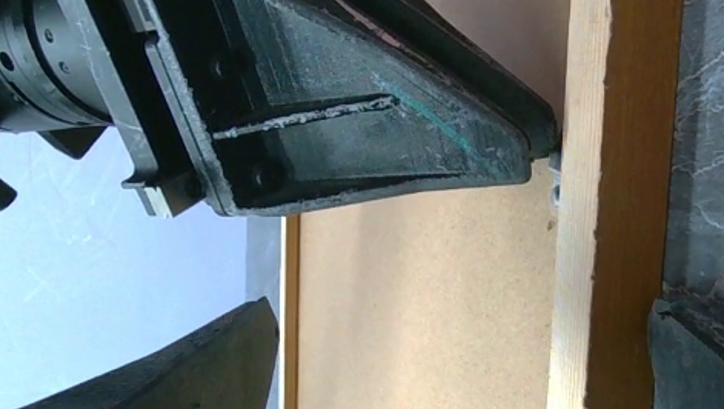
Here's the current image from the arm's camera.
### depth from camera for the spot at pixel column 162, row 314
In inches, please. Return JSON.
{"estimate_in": 31.8}

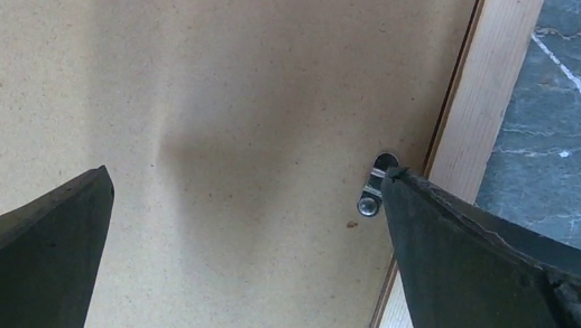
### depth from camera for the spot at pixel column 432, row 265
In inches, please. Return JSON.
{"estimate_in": 4.6}

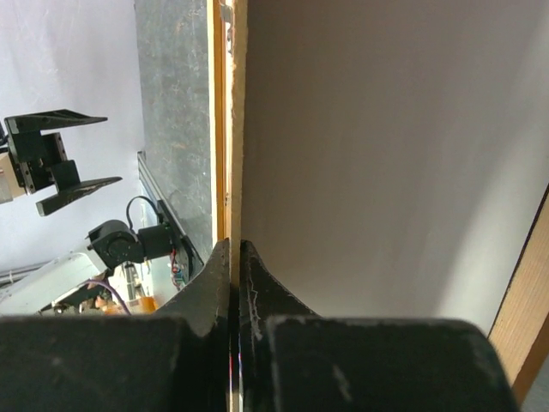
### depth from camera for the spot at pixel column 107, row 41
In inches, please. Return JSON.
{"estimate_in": 29.7}

